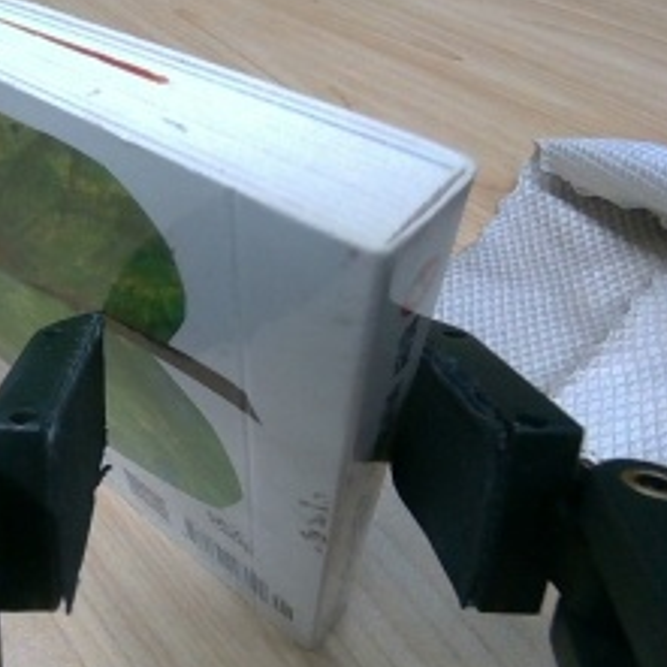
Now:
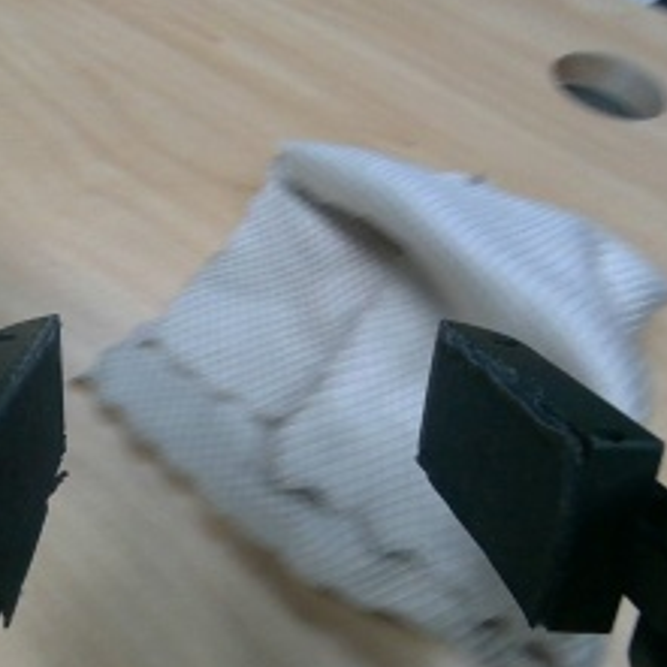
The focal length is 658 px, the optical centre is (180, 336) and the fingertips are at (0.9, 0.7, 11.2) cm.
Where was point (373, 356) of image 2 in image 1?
[648, 339]
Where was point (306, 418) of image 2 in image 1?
[572, 392]
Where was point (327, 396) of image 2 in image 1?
[597, 374]
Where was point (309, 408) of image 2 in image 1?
[576, 384]
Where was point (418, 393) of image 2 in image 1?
out of view
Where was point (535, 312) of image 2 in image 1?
out of view
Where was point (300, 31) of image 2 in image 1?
[544, 47]
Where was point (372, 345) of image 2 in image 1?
[646, 329]
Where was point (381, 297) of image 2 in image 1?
[652, 285]
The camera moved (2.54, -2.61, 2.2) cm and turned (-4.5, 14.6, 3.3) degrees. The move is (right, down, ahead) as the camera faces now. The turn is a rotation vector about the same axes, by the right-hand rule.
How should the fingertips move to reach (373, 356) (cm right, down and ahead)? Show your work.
In image 1: (648, 339)
Lens distortion: small
Corrected for the turn = (648, 339) rotated by (4.5, -14.6, -3.3) degrees = (430, 271)
Parallax in y = 271 - 356 = -85 px
Pixels from centre = 271 - 336 = -65 px
Depth = (focal length * move down - pixels from centre * move ahead) / parallax = (658 * (-2.61) - (-65) * 2.2) / (-85) = (-1717.38 - (-143)) / (-85) = -1574.38 / (-85) = 18.5 cm
Right of the camera = (x - centre x) * depth / focal length = (373 - 180) * 18.5 / 658 = 5.4 cm
Down from the camera = (y - centre y) * depth / focal length = (356 - 336) * 18.5 / 658 = 0.6 cm
From the fingertips = (right, down, depth) - fingertips = (5.4, 0.6, 18.5) - (0.9, 0.7, 11.2) = (4.5, -0.1, 7.3) cm
Between the fingers? no
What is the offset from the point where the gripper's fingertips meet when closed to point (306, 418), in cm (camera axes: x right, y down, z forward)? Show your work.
In image 1: (572, 392)
Lens distortion: small
Corrected for the turn = (572, 392) rotated by (4.5, -14.6, -3.3) degrees = (371, 321)
Parallax in y = 321 - 418 = -97 px
Pixels from centre = 321 - 336 = -15 px
Depth = (focal length * move down - pixels from centre * move ahead) / parallax = (658 * (-2.61) - (-15) * 2.2) / (-97) = (-1717.38 - (-33)) / (-97) = -1684.38 / (-97) = 17.4 cm
Right of the camera = (x - centre x) * depth / focal length = (306 - 180) * 17.4 / 658 = 3.3 cm
Down from the camera = (y - centre y) * depth / focal length = (418 - 336) * 17.4 / 658 = 2.2 cm
From the fingertips = (right, down, depth) - fingertips = (3.3, 2.2, 17.4) - (0.9, 0.7, 11.2) = (2.4, 1.5, 6.2) cm
Between the fingers? no
